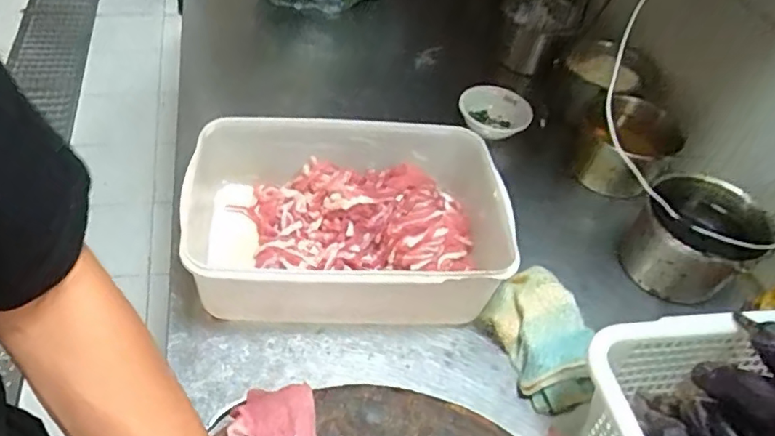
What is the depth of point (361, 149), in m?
0.662
